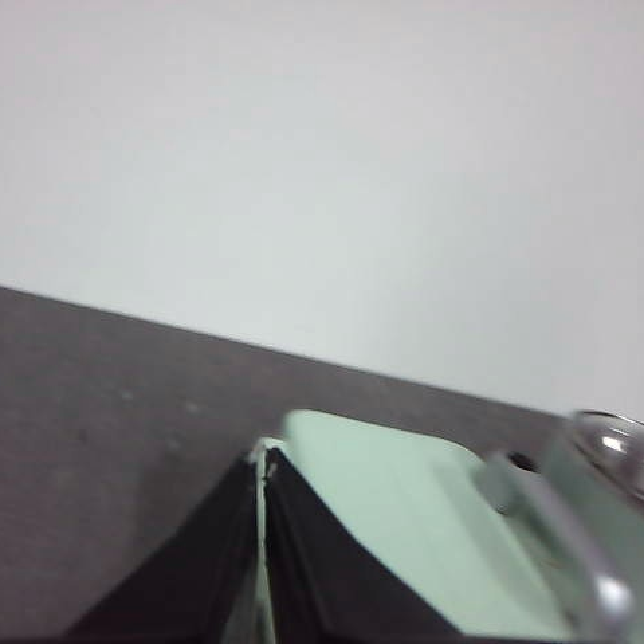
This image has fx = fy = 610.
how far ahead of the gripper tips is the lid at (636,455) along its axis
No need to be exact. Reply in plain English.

That'd be 11 in.

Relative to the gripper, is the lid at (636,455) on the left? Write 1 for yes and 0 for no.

0

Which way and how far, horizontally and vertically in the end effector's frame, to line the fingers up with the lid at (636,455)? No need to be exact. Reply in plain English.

Move the gripper 11 in right and 7 in down.

